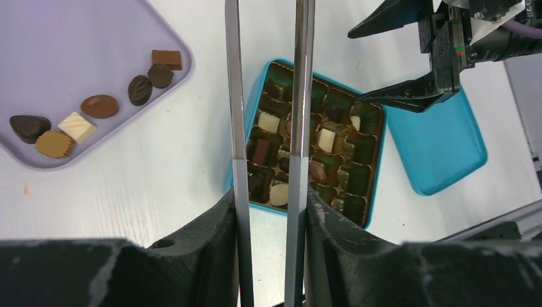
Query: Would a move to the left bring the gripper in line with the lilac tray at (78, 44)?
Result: Yes.
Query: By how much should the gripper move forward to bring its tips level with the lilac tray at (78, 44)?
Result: About 22.2 centimeters.
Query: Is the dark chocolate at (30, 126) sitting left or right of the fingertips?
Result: Left.
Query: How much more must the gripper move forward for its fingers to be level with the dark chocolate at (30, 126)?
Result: About 12.0 centimeters.
